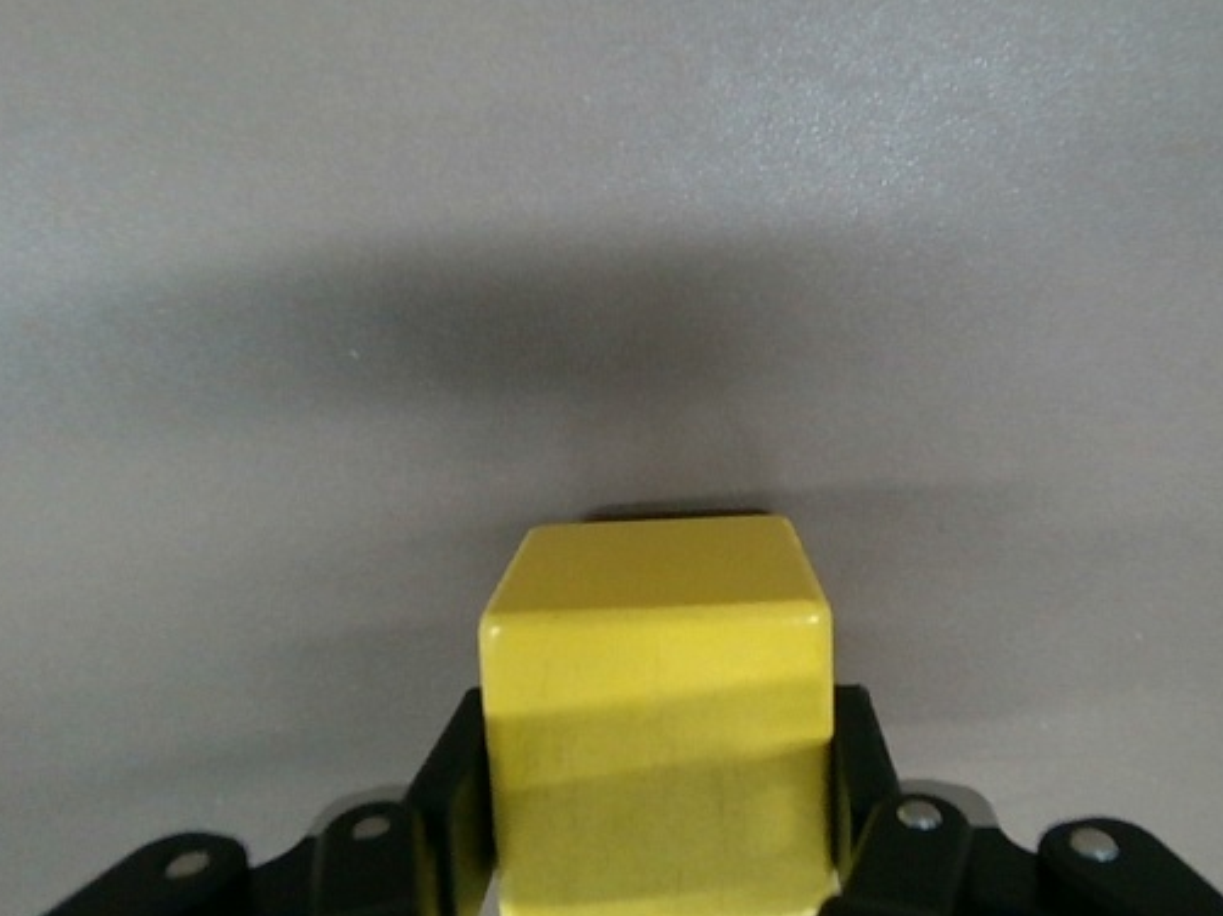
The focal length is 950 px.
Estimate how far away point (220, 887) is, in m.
0.103
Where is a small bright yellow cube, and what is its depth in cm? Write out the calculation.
Position in the image: (656, 651)
Edge pixels: (487, 735), (832, 716)
Apparent span = √((832 − 487)² + (735 − 716)²) = 346 px
Real span ≈ 4.9 cm
Distance from the camera = focal length × real span / apparent span = 950 × 4.9 / 346 = 13.5 cm
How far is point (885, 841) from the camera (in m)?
0.109
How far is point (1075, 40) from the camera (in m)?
0.166
